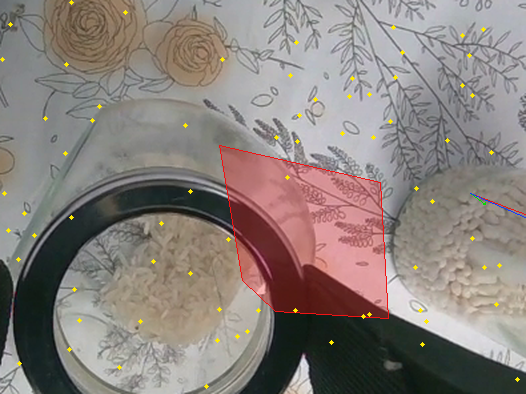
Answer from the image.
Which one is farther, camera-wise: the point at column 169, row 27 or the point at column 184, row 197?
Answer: point at column 169, row 27
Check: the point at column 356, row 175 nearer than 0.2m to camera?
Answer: No
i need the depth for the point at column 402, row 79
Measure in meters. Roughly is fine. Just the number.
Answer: 0.25
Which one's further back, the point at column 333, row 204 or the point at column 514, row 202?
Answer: point at column 333, row 204
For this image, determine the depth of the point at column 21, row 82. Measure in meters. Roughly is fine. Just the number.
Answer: 0.21
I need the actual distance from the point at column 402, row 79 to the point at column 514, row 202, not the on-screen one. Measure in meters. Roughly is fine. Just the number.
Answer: 0.08
